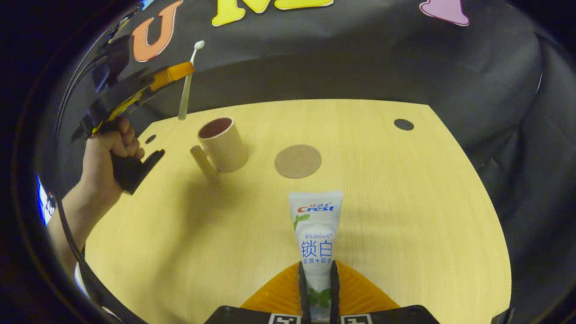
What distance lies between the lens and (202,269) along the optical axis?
24.5 centimetres

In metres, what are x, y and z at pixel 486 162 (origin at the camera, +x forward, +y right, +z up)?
(0.506, 0.863, 0.030)

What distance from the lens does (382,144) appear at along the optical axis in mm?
379

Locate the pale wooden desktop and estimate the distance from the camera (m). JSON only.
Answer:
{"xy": [417, 211], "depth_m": 0.251}

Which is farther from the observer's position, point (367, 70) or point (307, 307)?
point (367, 70)

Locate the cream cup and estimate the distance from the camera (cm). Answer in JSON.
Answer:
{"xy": [222, 144], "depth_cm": 34.6}

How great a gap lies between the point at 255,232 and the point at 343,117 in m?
0.38

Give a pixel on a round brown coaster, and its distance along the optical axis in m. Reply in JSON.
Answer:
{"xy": [297, 161], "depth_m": 0.382}

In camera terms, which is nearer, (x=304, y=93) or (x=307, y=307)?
(x=307, y=307)

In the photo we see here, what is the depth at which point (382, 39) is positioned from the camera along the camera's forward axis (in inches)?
14.77

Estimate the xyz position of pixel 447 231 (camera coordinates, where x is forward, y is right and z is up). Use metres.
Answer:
(0.209, 0.250, -0.122)

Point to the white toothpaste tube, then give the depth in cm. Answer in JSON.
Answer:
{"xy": [316, 229], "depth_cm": 14.0}

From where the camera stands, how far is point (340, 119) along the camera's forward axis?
47.3 centimetres

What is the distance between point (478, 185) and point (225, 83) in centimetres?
77.3

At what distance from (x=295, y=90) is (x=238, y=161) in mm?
330

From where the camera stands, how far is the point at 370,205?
0.28m

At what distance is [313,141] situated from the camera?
0.42 m

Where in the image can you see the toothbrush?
[186,88]

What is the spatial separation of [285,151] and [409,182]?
260mm

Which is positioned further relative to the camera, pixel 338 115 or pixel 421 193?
pixel 338 115

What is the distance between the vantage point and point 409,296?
15.6cm

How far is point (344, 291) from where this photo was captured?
0.276ft
